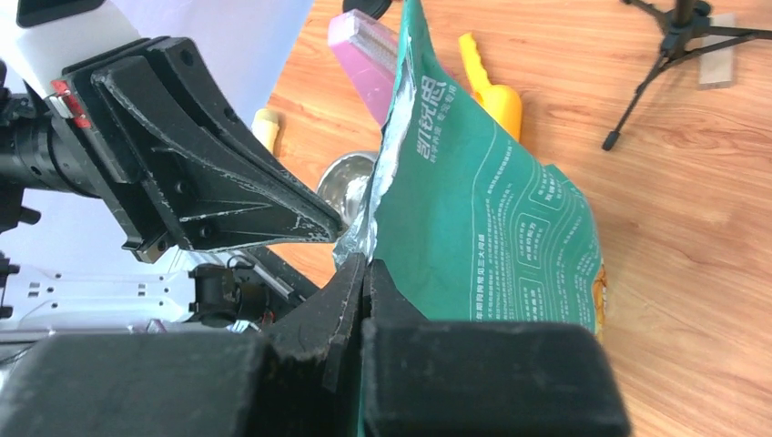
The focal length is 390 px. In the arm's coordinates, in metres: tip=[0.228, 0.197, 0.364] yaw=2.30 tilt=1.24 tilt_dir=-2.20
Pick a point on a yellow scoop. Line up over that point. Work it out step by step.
Yellow scoop: at (497, 97)
Where the gripper would land: (545, 311)
Error right in the picture: about -0.012 m
Error up in the picture: about 0.244 m
Picture right, in the arm's axes = (cos(yaw), sin(yaw)) = (cos(2.30), sin(2.30)) = (-0.666, 0.746)
Picture up, in the arm's axes = (-sin(yaw), cos(yaw)) = (-0.746, -0.666)
Move = error right * picture right + error up * picture up = -0.012 * (-0.666, 0.746) + 0.244 * (-0.746, -0.666) = (-0.174, -0.171) m
New position = tip + move = (0.228, 0.197) + (-0.174, -0.171) = (0.054, 0.026) m
Distance to move = sqrt((-0.174)^2 + (-0.171)^2) = 0.244 m
Lined up to begin with (within 0.02 m)? 0.244 >= 0.02, so no
